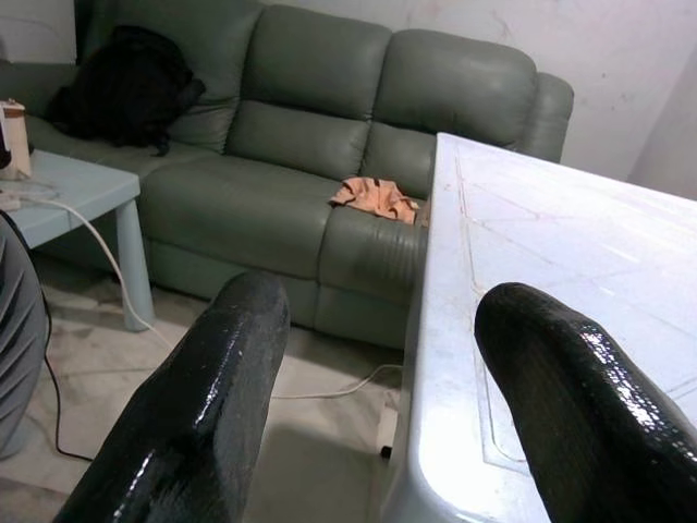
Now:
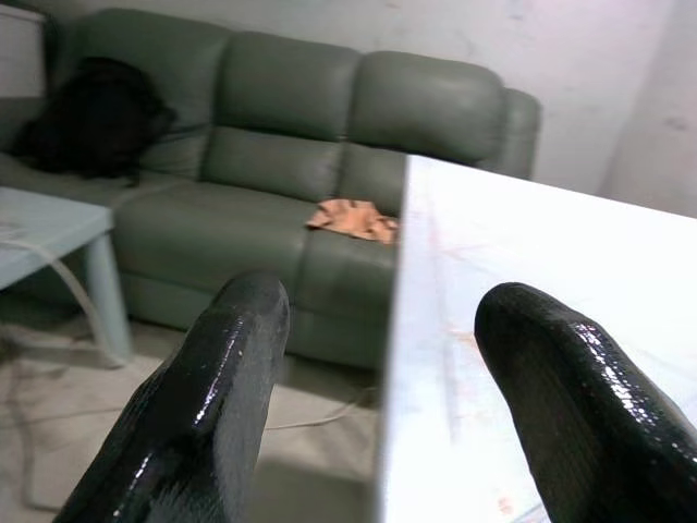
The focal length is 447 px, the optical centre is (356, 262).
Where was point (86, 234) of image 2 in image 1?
[116, 200]
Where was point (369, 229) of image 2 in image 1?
[392, 208]
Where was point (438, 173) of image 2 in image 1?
[467, 152]
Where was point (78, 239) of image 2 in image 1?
[109, 203]
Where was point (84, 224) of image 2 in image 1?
[114, 190]
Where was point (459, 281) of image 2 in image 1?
[487, 252]
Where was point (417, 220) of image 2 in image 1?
[446, 194]
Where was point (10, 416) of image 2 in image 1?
[40, 370]
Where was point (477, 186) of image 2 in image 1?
[506, 167]
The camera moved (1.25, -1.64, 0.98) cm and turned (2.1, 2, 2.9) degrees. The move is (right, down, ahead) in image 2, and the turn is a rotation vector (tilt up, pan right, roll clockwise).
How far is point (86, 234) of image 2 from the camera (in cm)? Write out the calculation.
In image 1: (116, 200)
Lens distortion: small
Without the rotation = (116, 200) rotated by (-2.1, -2, -2.9) degrees = (94, 228)
Disparity in x = 94 - 86 = 8 px, too small to triangulate
Depth by eye ≈ 96.9 cm
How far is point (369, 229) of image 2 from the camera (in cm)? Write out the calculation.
In image 1: (392, 208)
Lens distortion: small
Without the rotation = (392, 208) rotated by (-2.1, -2, -2.9) degrees = (374, 223)
Disparity in y = 223 - 229 = -6 px, too small to triangulate
Depth by eye ≈ 124.6 cm
